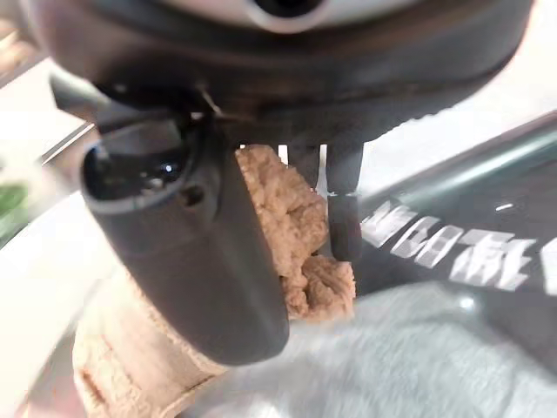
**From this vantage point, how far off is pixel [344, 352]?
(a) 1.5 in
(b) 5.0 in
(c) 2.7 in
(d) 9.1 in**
b

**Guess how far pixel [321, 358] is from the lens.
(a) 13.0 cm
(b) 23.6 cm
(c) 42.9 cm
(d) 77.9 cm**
a

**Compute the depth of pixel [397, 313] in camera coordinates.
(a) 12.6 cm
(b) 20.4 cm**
a

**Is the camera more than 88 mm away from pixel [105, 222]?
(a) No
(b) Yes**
a

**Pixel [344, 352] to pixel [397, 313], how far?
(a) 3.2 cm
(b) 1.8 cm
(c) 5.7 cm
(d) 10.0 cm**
a

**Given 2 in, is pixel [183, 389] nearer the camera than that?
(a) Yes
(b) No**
b

